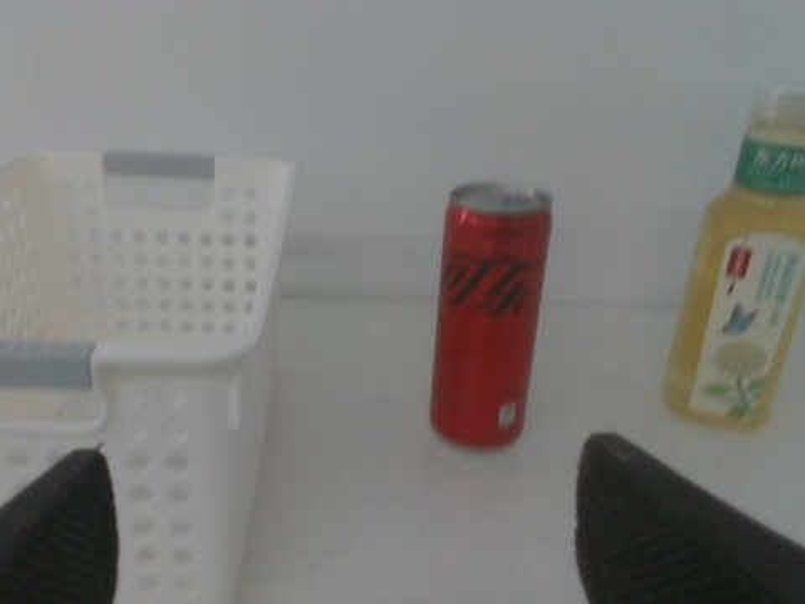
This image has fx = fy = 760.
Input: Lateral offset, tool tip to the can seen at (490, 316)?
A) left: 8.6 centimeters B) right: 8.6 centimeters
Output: B)
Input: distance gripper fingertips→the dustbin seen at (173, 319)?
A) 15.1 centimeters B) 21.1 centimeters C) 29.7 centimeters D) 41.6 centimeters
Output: D)
